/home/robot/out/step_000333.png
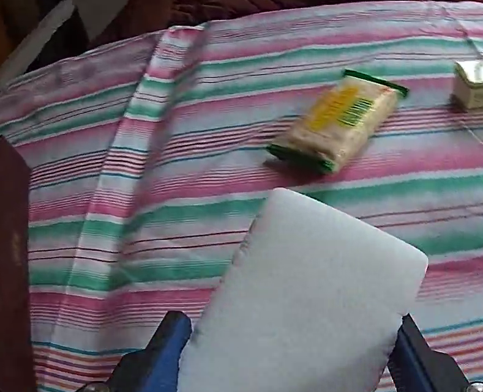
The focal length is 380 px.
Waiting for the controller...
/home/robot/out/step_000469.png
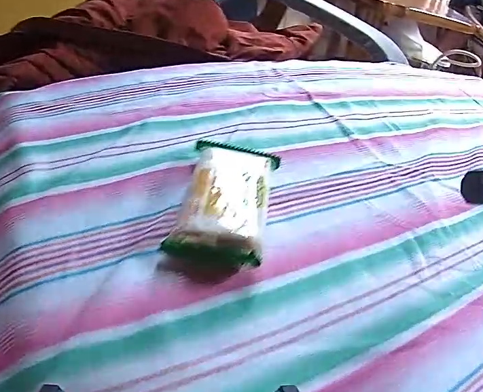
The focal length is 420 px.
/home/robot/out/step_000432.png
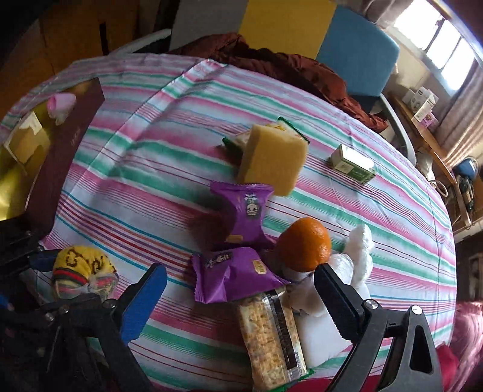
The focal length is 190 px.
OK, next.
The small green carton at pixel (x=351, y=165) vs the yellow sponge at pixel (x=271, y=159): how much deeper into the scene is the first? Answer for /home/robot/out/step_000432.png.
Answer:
6.7 cm
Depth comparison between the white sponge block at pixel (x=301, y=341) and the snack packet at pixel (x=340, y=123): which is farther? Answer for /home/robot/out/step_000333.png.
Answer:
the snack packet
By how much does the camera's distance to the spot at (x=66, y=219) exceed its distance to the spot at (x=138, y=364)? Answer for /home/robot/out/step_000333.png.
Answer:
20.8 cm
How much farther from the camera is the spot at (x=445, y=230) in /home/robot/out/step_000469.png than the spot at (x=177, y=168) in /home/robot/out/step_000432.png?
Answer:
11.8 cm
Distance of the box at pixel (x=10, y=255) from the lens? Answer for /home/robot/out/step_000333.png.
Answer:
25.6 cm
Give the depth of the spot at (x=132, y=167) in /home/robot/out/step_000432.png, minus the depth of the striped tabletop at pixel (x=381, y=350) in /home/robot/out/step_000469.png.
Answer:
-2.8 cm
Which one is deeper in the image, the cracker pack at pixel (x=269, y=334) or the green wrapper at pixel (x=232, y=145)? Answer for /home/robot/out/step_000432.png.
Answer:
the green wrapper
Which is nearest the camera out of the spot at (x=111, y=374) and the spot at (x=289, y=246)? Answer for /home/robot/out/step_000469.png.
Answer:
the spot at (x=111, y=374)
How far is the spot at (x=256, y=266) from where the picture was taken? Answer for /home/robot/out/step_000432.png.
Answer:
12.8 cm
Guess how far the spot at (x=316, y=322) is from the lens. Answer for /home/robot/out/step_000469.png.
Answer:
21.9 cm
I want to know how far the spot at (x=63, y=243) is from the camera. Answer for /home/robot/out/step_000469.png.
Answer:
22.9 cm
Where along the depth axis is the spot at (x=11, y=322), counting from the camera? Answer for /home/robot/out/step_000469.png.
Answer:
18.7 cm
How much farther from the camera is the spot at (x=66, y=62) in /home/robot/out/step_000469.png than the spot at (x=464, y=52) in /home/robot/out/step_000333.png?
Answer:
15.3 cm
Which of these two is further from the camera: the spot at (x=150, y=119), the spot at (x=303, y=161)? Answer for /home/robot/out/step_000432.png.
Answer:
the spot at (x=150, y=119)
